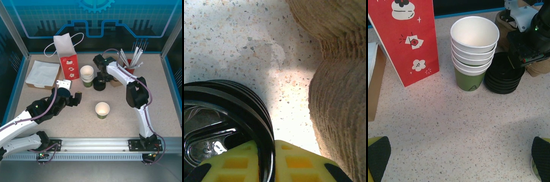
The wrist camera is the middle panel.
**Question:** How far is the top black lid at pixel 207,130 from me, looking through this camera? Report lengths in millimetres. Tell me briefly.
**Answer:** The z-distance from the camera to the top black lid at pixel 207,130 is 95 millimetres.

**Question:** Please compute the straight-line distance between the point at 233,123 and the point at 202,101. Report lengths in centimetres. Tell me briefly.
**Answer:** The point at 233,123 and the point at 202,101 are 3.3 centimetres apart.

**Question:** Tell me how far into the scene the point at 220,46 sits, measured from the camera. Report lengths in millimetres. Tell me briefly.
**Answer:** In this image, the depth of the point at 220,46 is roughly 134 millimetres.

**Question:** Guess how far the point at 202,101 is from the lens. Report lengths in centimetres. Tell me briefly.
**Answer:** The distance from the camera to the point at 202,101 is 6.7 centimetres.

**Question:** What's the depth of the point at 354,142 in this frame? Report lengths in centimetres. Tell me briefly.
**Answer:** The camera is separated from the point at 354,142 by 6.1 centimetres.

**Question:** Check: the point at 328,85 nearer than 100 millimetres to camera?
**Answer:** Yep

